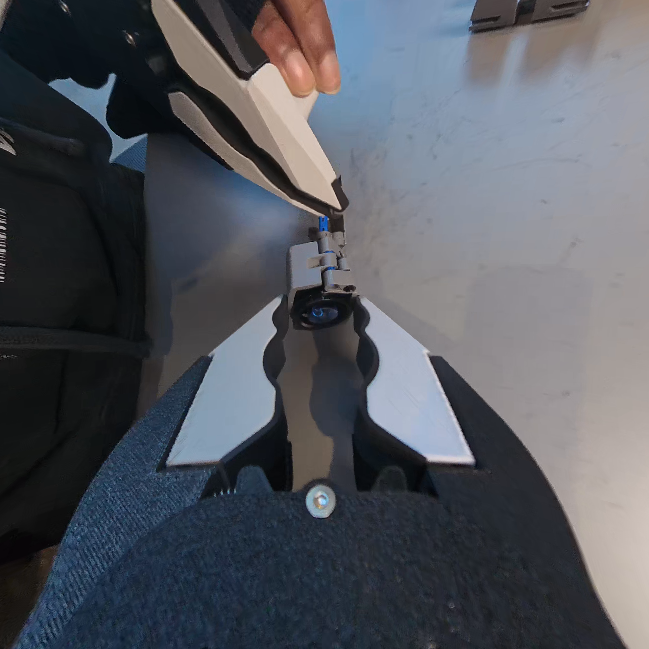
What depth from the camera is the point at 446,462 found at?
62 millimetres

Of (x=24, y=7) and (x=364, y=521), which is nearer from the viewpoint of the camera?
(x=364, y=521)

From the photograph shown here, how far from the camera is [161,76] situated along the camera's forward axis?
0.131 m

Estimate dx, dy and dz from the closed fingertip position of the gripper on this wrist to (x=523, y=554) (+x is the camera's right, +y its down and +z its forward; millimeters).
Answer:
(35, 55, -105)

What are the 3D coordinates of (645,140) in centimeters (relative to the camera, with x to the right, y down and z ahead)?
(14.7, -8.4, 12.5)

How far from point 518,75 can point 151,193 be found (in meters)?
0.303

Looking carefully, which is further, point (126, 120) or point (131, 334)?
point (126, 120)

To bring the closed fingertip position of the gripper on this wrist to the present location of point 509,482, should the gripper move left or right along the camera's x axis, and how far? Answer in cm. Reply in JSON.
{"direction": "right", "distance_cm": 4.0}

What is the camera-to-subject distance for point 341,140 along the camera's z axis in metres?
0.192

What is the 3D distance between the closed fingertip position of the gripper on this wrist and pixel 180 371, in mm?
136

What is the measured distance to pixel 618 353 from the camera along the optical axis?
115 millimetres

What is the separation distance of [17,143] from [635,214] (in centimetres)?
35.0

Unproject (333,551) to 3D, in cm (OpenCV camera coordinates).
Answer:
(0.1, 3.8, 4.5)

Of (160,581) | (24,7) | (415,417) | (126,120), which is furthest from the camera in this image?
(126,120)

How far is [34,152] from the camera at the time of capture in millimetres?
185

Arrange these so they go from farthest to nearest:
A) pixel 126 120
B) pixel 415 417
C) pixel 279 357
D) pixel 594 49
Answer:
1. pixel 126 120
2. pixel 594 49
3. pixel 279 357
4. pixel 415 417

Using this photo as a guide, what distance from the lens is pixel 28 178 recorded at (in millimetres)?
177

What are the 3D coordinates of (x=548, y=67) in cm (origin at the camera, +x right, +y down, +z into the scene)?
(12.1, -13.9, 14.7)

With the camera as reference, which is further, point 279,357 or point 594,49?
point 594,49

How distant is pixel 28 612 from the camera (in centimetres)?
80.4

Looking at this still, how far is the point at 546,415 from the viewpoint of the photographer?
12.1 cm

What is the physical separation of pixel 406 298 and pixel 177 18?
5.83 inches

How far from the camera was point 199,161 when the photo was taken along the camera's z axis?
249 millimetres

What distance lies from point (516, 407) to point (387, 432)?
9.3cm

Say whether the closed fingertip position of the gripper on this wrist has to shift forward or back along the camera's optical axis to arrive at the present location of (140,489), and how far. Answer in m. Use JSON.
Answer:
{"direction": "back", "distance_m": 0.096}

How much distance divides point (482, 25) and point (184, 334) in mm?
278

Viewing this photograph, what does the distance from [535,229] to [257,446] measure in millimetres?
159
